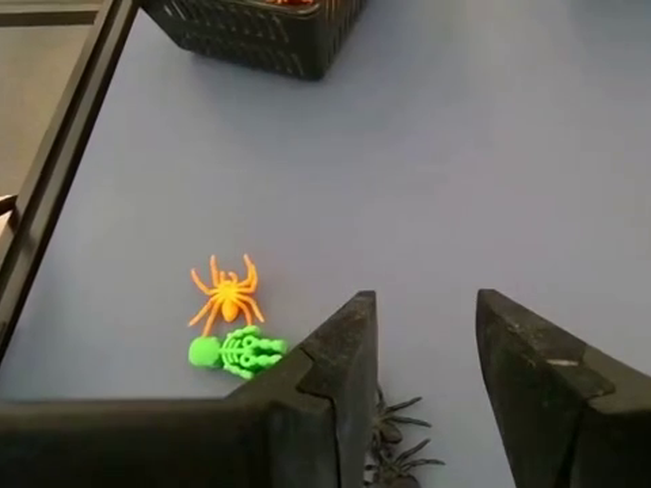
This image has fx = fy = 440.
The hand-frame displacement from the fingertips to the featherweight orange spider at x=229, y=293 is 7.1 cm to the left, 2.4 cm down and 6.0 cm forward.
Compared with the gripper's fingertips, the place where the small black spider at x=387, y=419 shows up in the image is lower.
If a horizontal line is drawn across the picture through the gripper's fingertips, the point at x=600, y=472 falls below it.
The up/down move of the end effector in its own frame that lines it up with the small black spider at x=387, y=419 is 5.8 cm down.
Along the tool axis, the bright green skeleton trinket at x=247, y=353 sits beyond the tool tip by 3.9 cm.
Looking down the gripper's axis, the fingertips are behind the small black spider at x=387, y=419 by 2.8 cm.
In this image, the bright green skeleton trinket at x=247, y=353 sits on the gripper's left.
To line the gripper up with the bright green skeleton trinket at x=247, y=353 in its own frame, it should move 6.0 cm to the left and 3.8 cm down.
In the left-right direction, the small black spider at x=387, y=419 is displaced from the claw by 0.9 cm to the left.
